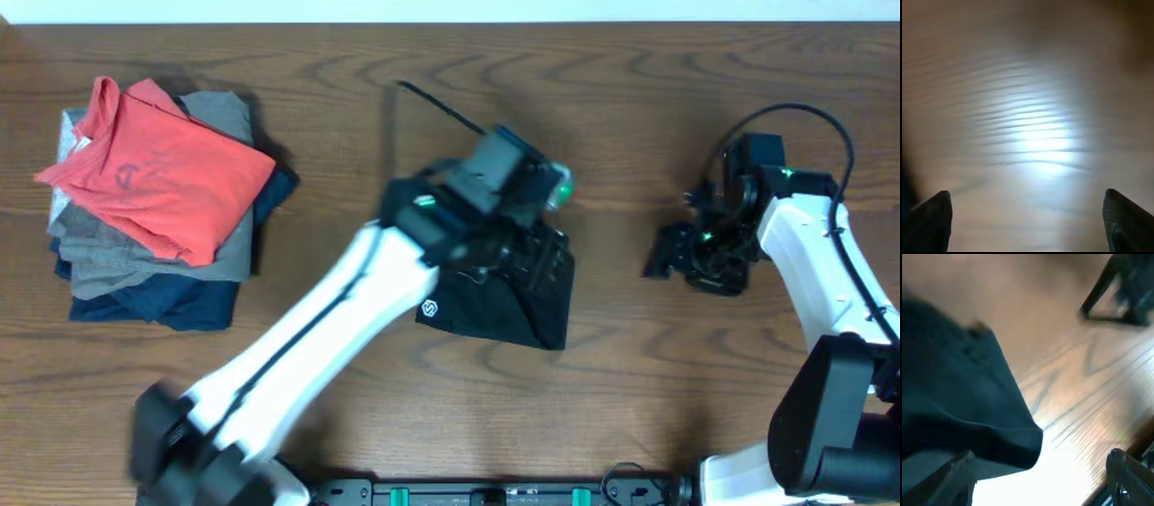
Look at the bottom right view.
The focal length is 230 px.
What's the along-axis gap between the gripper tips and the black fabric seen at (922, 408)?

About 14.0 cm.

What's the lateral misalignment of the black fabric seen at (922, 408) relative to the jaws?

Left by 13.2 cm.

